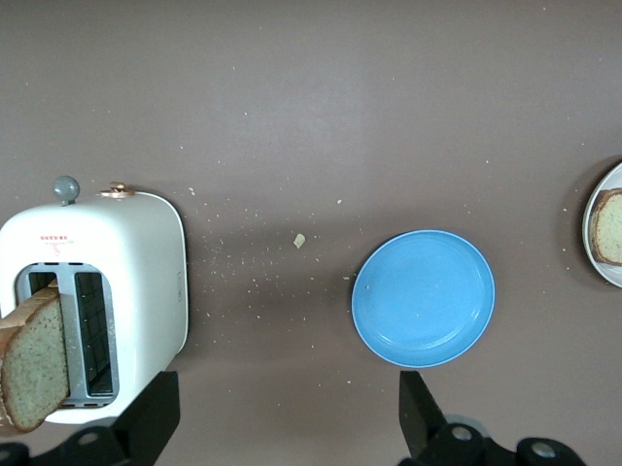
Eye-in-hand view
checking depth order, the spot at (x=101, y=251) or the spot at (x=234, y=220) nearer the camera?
The spot at (x=101, y=251)
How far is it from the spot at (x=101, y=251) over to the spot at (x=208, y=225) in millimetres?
171 mm
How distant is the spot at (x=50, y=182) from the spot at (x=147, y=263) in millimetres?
224 mm
